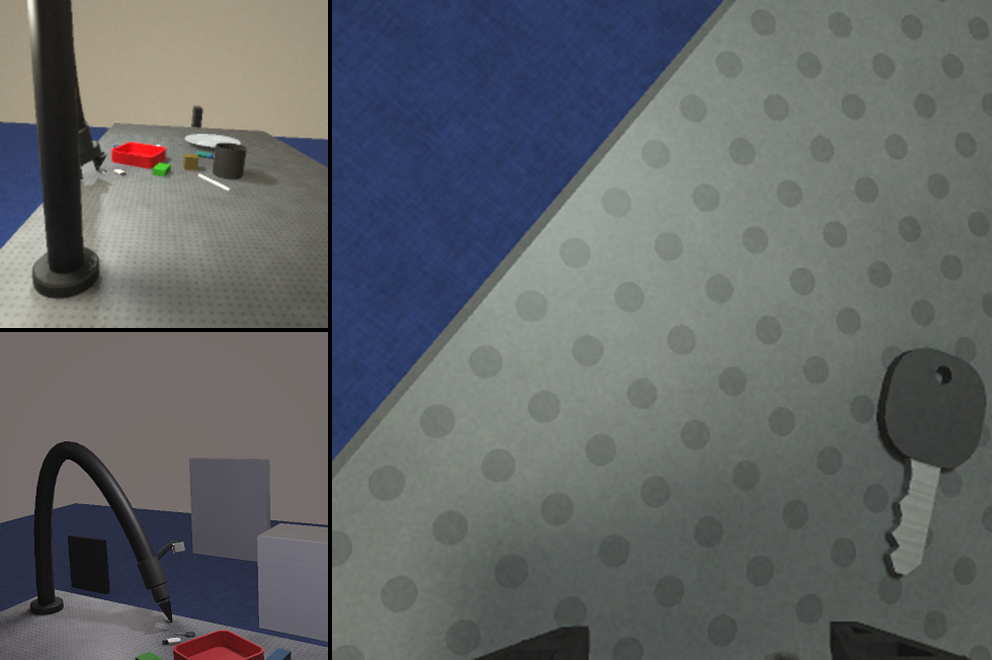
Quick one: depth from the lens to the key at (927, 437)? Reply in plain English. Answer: About 7.3in from the camera.
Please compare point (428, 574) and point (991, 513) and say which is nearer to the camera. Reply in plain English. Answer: Point (428, 574) is closer to the camera.
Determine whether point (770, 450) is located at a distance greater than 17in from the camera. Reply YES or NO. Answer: NO
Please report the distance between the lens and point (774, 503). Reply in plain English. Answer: The camera is 7.0in from point (774, 503).
